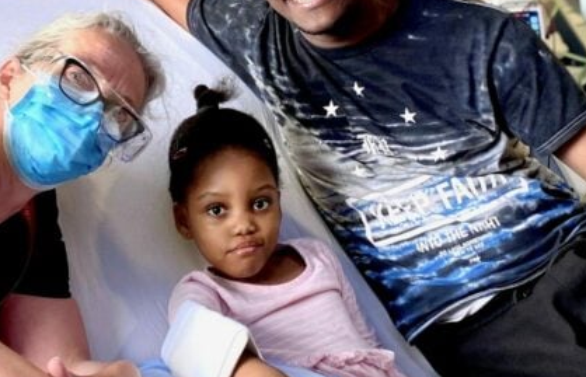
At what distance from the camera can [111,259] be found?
5.72ft

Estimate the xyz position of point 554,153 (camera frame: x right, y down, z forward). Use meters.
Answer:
(0.41, -0.06, 1.71)

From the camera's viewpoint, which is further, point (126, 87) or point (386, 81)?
point (386, 81)

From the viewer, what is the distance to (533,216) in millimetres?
1774

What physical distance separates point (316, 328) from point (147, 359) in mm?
260

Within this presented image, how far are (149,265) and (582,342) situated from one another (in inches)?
27.4

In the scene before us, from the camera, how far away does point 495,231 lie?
5.76 feet

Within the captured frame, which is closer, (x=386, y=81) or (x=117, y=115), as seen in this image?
(x=117, y=115)

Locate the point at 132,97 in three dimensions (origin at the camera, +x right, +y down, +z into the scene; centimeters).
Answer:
(-21, -12, 144)

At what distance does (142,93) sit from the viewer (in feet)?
4.84

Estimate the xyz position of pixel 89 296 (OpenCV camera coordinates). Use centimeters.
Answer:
(-32, 17, 170)

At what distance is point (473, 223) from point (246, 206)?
38 centimetres

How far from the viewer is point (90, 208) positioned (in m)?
1.77

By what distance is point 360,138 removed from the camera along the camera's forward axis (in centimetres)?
181

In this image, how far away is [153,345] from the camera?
5.48 ft

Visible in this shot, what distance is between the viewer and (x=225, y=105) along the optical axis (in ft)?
6.42

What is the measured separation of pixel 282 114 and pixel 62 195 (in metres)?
0.40

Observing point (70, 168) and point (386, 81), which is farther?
point (386, 81)

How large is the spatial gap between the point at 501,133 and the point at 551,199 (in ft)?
0.46

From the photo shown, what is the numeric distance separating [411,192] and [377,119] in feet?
0.43

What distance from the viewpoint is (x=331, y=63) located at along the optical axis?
1796 mm
